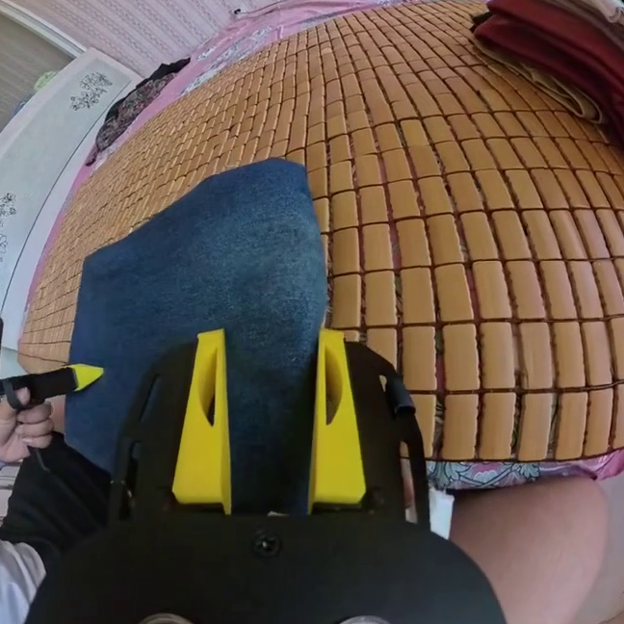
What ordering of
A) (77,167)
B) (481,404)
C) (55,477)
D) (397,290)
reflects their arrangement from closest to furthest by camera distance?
(481,404), (397,290), (55,477), (77,167)

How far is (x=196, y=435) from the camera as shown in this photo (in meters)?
0.07

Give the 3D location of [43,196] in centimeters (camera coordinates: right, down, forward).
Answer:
(-130.4, -62.5, 85.4)

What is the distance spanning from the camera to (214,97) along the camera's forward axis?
0.48 meters

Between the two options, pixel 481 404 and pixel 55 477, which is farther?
pixel 55 477

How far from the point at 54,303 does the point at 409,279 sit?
84.3 centimetres

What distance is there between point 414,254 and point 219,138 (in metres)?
0.39

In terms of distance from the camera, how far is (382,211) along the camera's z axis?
0.21 m

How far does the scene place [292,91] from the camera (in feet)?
1.14

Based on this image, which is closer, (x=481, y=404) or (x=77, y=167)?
(x=481, y=404)

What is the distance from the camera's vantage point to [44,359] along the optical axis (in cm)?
45.3

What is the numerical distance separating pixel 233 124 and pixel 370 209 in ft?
1.10

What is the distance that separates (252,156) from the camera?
31.3 centimetres

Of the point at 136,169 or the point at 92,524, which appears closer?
the point at 92,524

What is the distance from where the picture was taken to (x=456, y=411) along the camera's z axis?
0.480ft

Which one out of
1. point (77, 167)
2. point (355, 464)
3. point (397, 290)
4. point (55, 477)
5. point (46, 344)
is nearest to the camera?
point (355, 464)

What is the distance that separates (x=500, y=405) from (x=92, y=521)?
478 millimetres

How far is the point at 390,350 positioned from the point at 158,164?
1.904 feet

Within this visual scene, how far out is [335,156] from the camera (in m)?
0.25

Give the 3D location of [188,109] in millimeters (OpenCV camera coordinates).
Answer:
(-294, -533, 543)

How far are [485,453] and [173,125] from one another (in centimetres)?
80.5

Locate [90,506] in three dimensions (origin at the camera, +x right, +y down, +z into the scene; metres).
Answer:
(-0.312, 0.281, 0.238)

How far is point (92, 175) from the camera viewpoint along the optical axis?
2.755 ft
